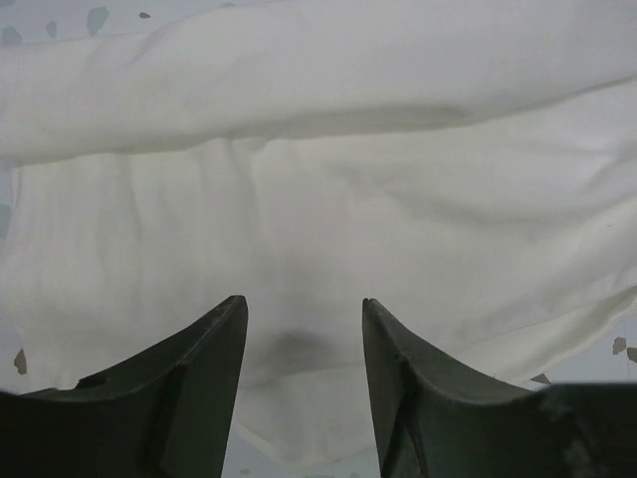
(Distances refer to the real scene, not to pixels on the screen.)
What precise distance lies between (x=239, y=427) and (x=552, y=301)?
179 millimetres

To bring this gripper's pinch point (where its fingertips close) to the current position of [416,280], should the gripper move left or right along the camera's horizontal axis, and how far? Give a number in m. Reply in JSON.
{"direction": "right", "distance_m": 0.057}

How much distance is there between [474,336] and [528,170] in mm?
95

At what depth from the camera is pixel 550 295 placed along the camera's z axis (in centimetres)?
20.9

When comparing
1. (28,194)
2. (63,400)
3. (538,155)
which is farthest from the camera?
(538,155)

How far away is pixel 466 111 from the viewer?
0.205m

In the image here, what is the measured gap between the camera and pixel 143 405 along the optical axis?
62 millimetres

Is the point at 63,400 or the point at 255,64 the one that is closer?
the point at 63,400

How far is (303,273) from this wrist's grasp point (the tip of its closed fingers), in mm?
56

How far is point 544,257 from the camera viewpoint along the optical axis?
20.9cm

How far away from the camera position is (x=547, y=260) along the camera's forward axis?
20.9 cm

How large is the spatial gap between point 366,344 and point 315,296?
77 mm

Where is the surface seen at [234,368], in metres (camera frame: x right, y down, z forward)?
(-0.029, 0.041, 0.124)

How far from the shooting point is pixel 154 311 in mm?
198

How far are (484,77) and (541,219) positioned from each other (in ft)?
0.269

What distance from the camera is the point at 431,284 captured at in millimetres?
208

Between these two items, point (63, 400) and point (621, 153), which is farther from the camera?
point (621, 153)

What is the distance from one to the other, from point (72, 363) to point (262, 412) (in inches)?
3.92

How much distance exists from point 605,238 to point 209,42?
0.778ft

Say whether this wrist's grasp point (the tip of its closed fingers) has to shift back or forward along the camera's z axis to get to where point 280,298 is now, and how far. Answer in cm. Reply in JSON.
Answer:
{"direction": "forward", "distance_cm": 5.4}

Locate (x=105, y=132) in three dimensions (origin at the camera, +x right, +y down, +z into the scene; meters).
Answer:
(-0.112, -0.056, 0.196)

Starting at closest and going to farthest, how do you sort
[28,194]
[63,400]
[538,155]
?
[63,400]
[28,194]
[538,155]

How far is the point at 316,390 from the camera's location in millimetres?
204

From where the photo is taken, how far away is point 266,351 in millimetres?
202

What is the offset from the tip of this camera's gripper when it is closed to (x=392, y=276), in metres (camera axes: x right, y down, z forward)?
(0.044, -0.006, 0.059)

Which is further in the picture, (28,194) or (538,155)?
(538,155)

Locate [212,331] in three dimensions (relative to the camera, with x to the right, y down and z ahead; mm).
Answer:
(-30, 24, 105)
